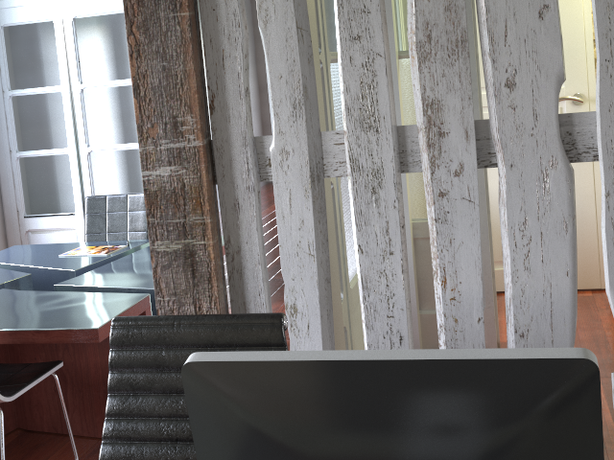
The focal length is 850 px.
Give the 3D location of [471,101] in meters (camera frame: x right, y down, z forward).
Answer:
(0.40, -0.31, 2.02)

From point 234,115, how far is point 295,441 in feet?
4.17

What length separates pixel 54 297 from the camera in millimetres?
3820

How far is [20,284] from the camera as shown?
431 cm

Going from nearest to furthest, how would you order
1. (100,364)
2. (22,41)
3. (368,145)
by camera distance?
(368,145) → (100,364) → (22,41)

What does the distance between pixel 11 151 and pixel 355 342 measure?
354cm

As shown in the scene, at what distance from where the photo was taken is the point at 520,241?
6.78 feet

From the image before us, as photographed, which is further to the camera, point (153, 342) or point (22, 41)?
point (22, 41)

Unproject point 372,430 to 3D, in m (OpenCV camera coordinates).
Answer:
(0.08, 0.23, 1.00)

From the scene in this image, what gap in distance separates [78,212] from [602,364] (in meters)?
3.53

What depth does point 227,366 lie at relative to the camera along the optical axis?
1.03 meters

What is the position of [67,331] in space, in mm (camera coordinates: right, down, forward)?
(-916, 384, 3307)

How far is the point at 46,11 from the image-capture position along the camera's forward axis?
565 cm

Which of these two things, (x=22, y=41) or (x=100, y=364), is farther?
(x=22, y=41)

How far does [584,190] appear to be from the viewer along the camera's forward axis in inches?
211

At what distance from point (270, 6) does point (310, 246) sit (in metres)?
0.62

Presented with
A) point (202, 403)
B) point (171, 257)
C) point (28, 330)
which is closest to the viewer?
point (202, 403)

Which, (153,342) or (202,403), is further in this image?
(153,342)

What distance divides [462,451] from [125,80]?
5.00 m

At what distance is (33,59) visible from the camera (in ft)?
20.1

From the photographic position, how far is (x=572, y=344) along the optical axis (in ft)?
6.85

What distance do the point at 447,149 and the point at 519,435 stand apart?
118 cm

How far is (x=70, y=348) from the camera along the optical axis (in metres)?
3.89
